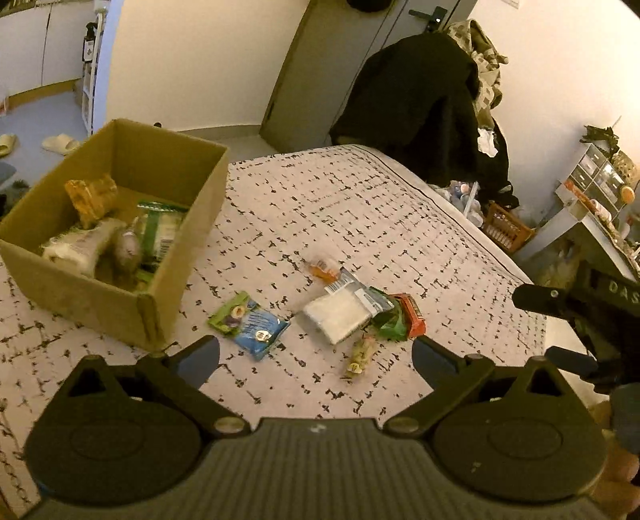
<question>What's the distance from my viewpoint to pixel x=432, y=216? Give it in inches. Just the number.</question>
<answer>20.6</answer>
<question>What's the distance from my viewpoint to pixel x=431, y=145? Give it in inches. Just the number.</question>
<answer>23.0</answer>
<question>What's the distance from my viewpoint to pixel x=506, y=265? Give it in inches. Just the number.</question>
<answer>20.7</answer>
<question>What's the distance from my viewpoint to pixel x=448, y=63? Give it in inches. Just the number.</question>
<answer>19.4</answer>
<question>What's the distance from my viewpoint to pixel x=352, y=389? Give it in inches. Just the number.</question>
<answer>9.6</answer>
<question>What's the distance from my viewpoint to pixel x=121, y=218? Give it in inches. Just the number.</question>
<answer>10.6</answer>
